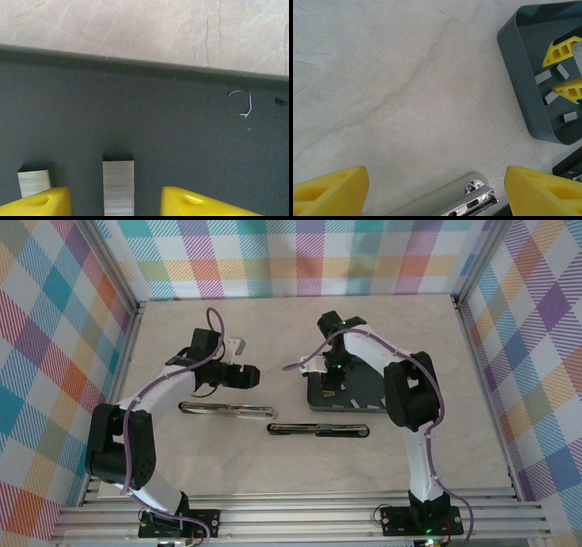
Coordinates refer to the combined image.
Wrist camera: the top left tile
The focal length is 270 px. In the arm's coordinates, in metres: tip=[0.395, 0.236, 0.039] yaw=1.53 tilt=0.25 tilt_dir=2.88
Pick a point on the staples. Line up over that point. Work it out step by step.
Staples: at (119, 198)
Where the gripper would land: (112, 181)
Offset right in the picture ≈ 0.002 m
Offset up in the picture ≈ -0.007 m
Picture right, in the arm's axes = (cos(yaw), sin(yaw)) = (cos(1.53), sin(1.53)) = (0.041, 0.999)
Picture up, in the arm's axes = (-sin(yaw), cos(yaw)) = (-0.999, 0.041)
Move = offset right · picture right + offset up · picture up = 0.002 · (0.041, 0.999) + (-0.007) · (-0.999, 0.041) = (0.007, 0.002) m
New position = tip + move = (0.395, 0.236) + (0.007, 0.002) = (0.402, 0.238) m
Distance to move = √(0.007² + 0.002²) = 0.007 m
Lined up already (within 0.02 m)? 0.007 < 0.02, so yes
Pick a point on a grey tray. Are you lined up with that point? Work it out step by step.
Grey tray: at (204, 127)
Where the gripper would land: (112, 181)
Offset right in the picture ≈ 0.037 m
Offset up in the picture ≈ 0.020 m
Picture right, in the arm's axes = (cos(yaw), sin(yaw)) = (cos(1.53), sin(1.53)) = (0.041, 0.999)
Picture up, in the arm's axes = (-sin(yaw), cos(yaw)) = (-0.999, 0.041)
Move = offset right · picture right + offset up · picture up = 0.037 · (0.041, 0.999) + 0.020 · (-0.999, 0.041) = (-0.018, 0.038) m
New position = tip + move = (0.395, 0.236) + (-0.018, 0.038) = (0.377, 0.274) m
Distance to move = √((-0.018)² + 0.038²) = 0.042 m
Lined up (within 0.02 m)? 0.042 ≥ 0.02, so no
